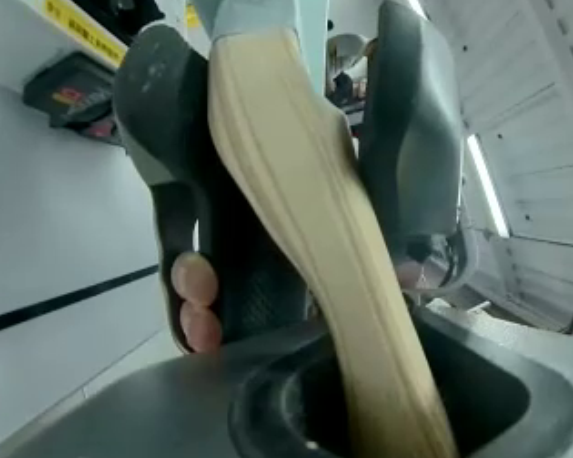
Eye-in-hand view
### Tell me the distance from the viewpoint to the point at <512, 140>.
6.9 feet

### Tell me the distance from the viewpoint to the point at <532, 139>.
5.9 feet

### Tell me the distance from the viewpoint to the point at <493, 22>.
5.3 feet

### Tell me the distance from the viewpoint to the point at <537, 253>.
7.5 feet

